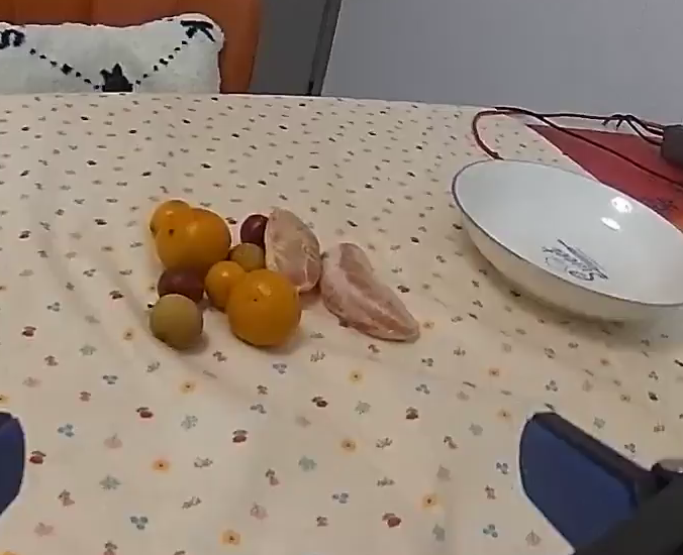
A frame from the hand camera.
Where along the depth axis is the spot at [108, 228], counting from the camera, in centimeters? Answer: 45.3 cm
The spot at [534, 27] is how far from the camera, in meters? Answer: 1.459 m
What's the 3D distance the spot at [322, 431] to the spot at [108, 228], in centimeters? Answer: 20.2 cm
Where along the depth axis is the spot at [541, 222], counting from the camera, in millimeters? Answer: 585 mm
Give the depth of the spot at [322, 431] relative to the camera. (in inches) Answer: 13.6 in
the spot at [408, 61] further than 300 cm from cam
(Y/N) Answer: N
